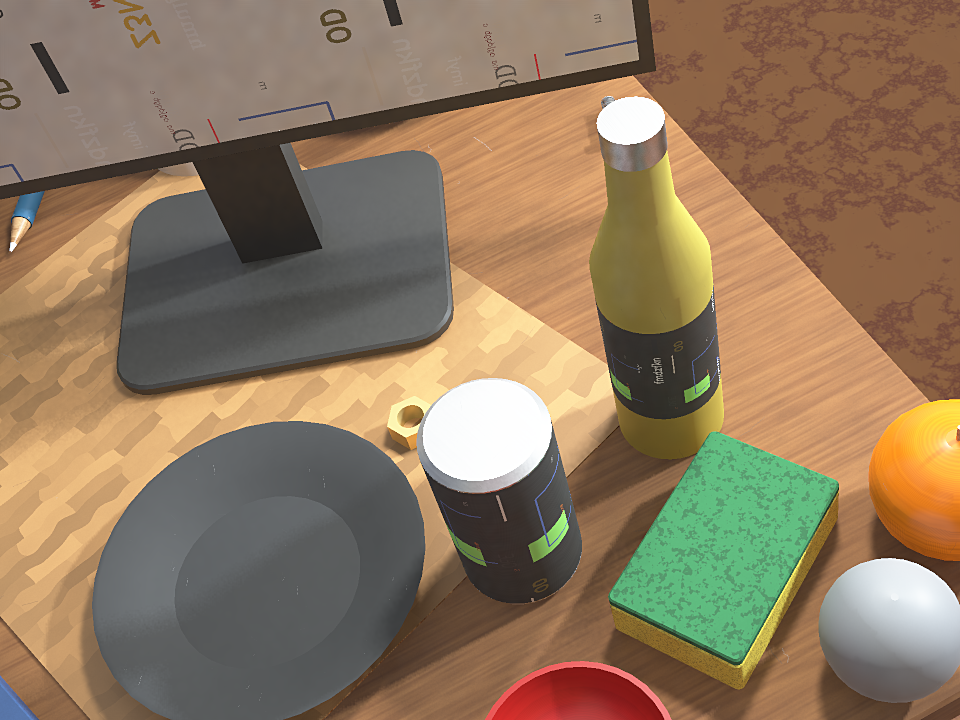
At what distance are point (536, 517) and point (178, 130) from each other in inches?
12.68

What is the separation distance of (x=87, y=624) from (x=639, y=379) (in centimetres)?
34.1

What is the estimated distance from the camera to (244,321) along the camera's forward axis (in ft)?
2.89

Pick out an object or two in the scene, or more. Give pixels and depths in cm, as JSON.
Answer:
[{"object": "nut", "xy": [403, 416], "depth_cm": 81.7}, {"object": "monitor", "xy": [237, 132], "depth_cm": 81.0}]

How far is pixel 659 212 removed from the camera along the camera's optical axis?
2.089 ft

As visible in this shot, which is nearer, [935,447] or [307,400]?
[935,447]

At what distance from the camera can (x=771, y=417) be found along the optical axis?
0.78 m

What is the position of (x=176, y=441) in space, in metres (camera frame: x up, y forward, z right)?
(-0.050, 0.846, -0.186)

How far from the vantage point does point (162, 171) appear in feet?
3.27

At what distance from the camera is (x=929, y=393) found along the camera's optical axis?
174.0cm

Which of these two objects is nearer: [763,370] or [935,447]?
[935,447]

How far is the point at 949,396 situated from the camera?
1.73 m

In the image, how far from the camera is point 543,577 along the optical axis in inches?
28.11

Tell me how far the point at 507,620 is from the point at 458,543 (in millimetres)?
60

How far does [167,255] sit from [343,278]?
5.19 inches

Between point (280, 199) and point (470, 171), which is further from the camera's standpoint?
point (470, 171)

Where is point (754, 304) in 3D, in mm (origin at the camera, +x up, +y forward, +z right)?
(33, 828, 165)

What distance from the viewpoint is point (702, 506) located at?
71.2 centimetres
